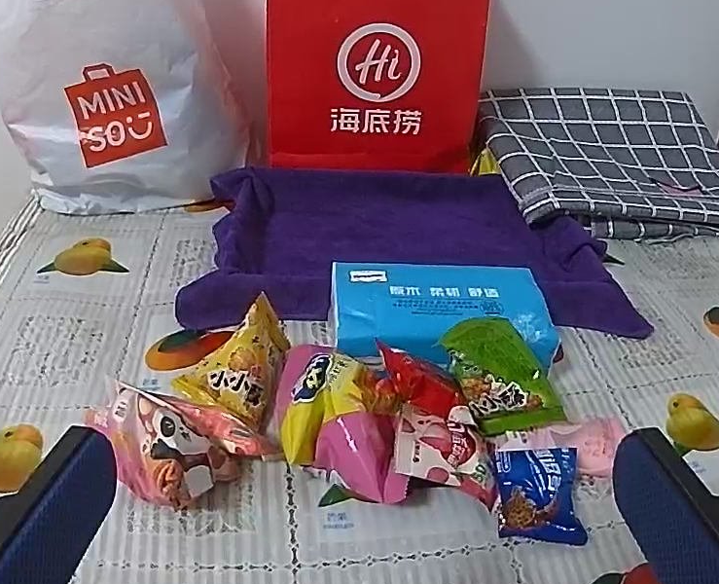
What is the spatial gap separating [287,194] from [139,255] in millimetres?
169

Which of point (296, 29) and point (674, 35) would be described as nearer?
point (296, 29)

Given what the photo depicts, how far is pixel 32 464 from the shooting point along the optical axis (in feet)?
1.099

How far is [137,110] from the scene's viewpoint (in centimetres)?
53.6

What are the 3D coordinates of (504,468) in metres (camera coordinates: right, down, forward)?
(0.086, 0.106, 0.339)

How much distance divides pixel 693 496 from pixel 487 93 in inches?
27.62

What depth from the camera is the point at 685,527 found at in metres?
0.080

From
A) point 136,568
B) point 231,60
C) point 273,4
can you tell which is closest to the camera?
point 136,568

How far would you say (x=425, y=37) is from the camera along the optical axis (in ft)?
1.835

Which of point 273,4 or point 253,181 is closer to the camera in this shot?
point 273,4

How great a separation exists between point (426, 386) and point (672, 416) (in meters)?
0.209

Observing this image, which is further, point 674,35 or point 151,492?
point 674,35

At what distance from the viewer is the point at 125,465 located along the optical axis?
0.308m

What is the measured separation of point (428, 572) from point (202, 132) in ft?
1.493

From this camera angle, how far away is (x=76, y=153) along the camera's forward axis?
544mm

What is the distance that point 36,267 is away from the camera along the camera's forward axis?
1.651 feet

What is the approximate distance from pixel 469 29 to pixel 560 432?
410 millimetres

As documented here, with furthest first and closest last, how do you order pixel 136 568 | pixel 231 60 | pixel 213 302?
pixel 231 60
pixel 213 302
pixel 136 568

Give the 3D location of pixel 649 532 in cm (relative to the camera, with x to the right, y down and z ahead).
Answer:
(5.1, 4.3, 9.1)

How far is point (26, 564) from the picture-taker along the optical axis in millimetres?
73

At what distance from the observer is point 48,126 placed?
53.1cm

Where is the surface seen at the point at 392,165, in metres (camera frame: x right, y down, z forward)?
(0.036, -0.137, 0.641)

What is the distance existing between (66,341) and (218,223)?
0.179 m
